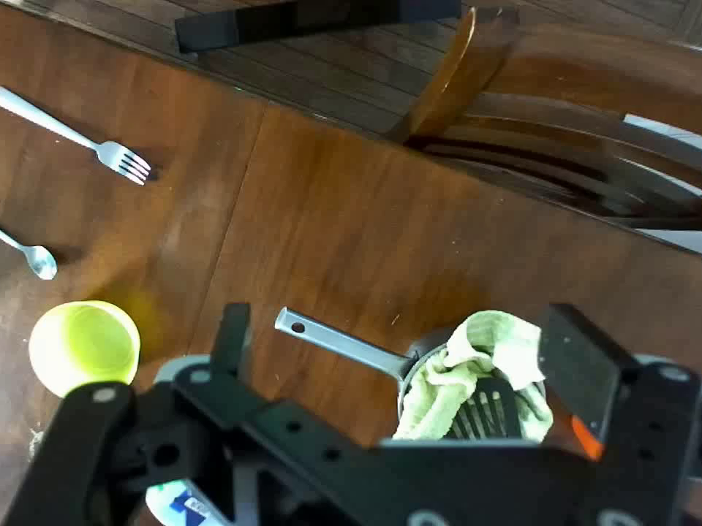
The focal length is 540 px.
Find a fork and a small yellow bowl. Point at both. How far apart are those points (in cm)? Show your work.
Fork: pixel (114, 154), depth: about 58.9 cm
Small yellow bowl: pixel (85, 333), depth: about 62.1 cm
Difference across the image: about 20.6 cm
Depth difference = 62.1 - 58.9 = 3.2 cm
Straight-line distance = sqrt(difference across the image^2 + depth difference^2) = sqrt(20.6^2 + 3.2^2) = 20.8 cm
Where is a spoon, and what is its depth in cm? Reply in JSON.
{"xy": [39, 258], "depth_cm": 62.3}
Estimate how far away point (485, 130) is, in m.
0.55
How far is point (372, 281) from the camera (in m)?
0.61
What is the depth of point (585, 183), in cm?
65.3
